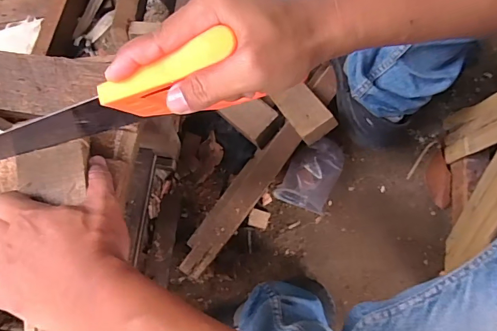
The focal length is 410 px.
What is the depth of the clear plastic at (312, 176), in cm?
72.6
